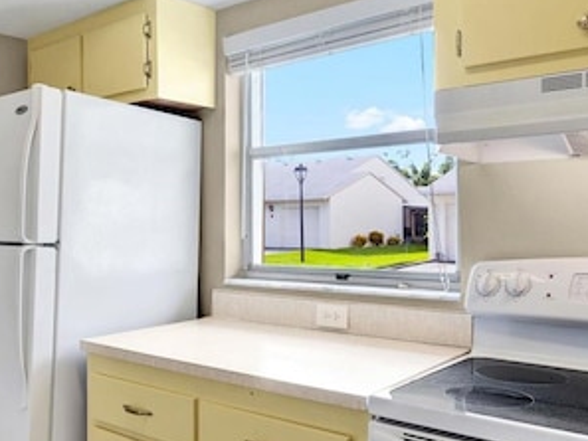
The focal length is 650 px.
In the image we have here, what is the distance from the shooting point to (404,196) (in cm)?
228

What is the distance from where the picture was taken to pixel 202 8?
253 cm

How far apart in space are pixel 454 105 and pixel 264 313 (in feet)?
3.63

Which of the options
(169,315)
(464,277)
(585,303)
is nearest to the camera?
(585,303)

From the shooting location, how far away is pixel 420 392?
4.79ft

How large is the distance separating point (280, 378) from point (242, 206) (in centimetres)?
114

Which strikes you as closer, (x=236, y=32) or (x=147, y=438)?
(x=147, y=438)

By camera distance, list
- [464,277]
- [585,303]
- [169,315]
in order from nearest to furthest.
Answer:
[585,303], [464,277], [169,315]

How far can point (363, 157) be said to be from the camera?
2.39m

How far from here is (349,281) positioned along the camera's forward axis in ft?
7.79

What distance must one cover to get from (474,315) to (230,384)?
73 cm

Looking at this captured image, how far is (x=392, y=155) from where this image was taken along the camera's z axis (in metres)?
2.31

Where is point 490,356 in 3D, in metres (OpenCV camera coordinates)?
(0.53, 0.38, 1.86)

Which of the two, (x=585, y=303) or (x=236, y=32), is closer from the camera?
(x=585, y=303)

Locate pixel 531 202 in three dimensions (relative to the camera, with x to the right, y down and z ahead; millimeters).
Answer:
(656, -50, 1906)

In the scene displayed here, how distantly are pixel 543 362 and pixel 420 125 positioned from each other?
2.77 ft

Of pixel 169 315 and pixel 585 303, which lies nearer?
pixel 585 303

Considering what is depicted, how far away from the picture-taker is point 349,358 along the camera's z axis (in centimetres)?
183

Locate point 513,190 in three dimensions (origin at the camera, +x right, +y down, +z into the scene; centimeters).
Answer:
(62, -8, 193)

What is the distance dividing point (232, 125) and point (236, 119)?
0.04m

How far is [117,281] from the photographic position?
224 centimetres

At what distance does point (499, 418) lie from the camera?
4.26ft

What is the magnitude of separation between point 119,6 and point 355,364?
64.6 inches
